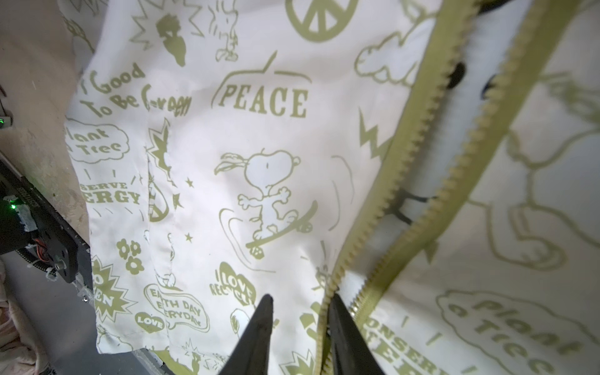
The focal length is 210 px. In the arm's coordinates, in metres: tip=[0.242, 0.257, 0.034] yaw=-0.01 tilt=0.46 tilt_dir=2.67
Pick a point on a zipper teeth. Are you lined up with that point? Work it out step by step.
Zipper teeth: pixel (434, 100)
Going straight down, the gripper lands at: (314, 279)
Error right in the image ≈ 0.042 m
Error up in the image ≈ 0.082 m
Image right, in the arm's axes = (cos(yaw), sin(yaw)) = (cos(-0.01), sin(-0.01)) = (1.000, -0.010)
Image up, in the arm's axes = (-sin(yaw), cos(yaw)) = (0.010, 1.000)
Move = error right × image right + error up × image up = 0.042 × (1.000, -0.010) + 0.082 × (0.010, 1.000) = (0.043, 0.082) m
New position = tip + move = (0.242, 0.257) + (0.043, 0.082) = (0.285, 0.339) m
Distance to move = √(0.043² + 0.082²) = 0.093 m
Lined up (within 0.02 m)? 0.093 ≥ 0.02, so no
